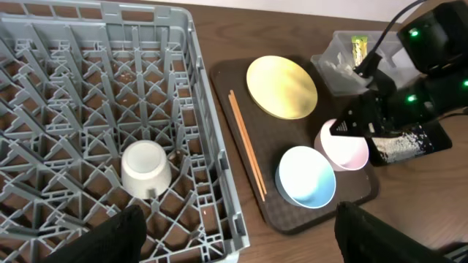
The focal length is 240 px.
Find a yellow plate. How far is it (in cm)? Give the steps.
Location: (280, 83)
Opposite edges: (254, 61), (308, 114)
Size in pixels = sqrt((308 - 254)^2 + (114 - 61)^2) = 76 px
Actual size: about 18.3 cm
Distance = focal length * actual size / size in pixels = 240 * 18.3 / 76 = 57.8 cm
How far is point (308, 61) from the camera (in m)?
0.663
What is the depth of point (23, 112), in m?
0.320
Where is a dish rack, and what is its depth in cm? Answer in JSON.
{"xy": [104, 85], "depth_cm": 40.8}
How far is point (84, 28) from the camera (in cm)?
45.5
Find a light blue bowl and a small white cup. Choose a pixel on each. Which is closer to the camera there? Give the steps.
Light blue bowl: at (304, 176), depth: about 49.7 cm
Small white cup: at (147, 177), depth: about 31.3 cm
Compare the depths: 31.3 < 49.7
Answer: small white cup
